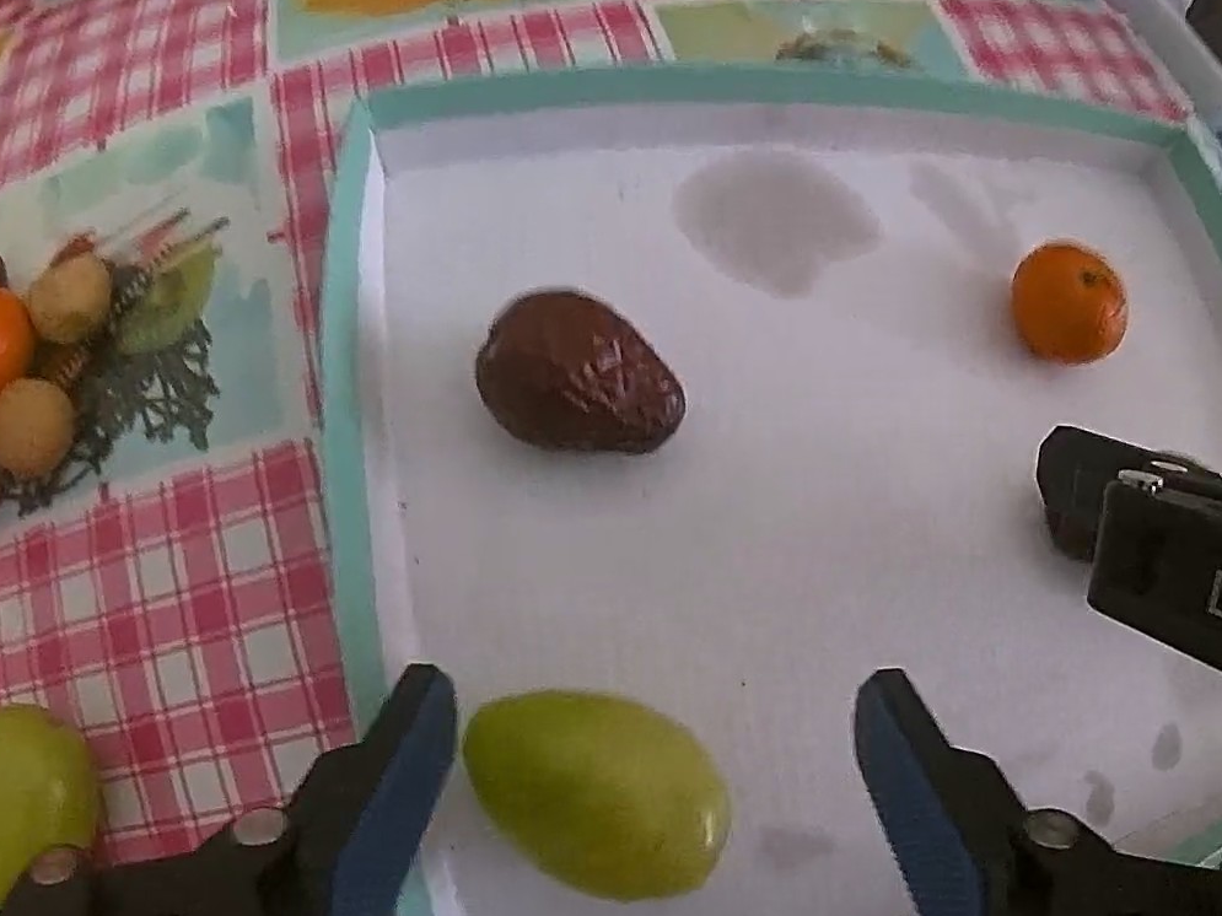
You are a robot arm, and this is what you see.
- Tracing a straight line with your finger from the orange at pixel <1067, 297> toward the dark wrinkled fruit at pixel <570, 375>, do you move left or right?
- left
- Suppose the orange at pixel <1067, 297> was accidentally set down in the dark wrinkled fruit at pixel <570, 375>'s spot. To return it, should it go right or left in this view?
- right
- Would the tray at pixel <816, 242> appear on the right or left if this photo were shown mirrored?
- left
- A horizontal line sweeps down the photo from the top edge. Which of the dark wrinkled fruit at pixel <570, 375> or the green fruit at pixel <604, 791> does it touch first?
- the dark wrinkled fruit
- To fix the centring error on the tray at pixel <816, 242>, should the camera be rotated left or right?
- right
